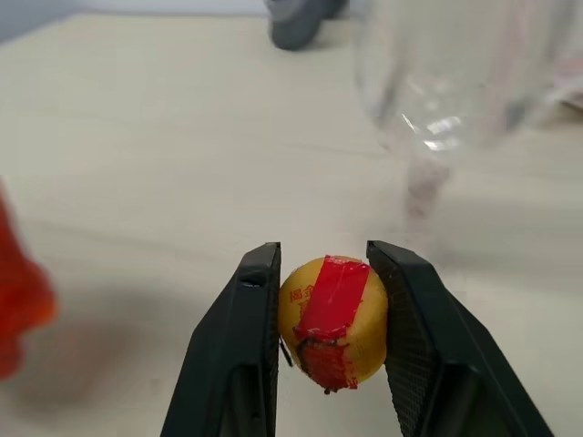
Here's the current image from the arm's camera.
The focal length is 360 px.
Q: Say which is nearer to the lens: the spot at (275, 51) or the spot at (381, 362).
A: the spot at (381, 362)
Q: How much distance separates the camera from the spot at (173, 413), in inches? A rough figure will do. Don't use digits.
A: two inches
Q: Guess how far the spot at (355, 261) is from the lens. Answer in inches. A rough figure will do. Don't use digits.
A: three inches
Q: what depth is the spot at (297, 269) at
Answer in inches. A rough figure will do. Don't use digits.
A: three inches
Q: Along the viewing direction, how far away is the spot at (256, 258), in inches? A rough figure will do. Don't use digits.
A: three inches
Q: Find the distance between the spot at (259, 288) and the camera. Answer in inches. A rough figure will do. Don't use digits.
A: three inches
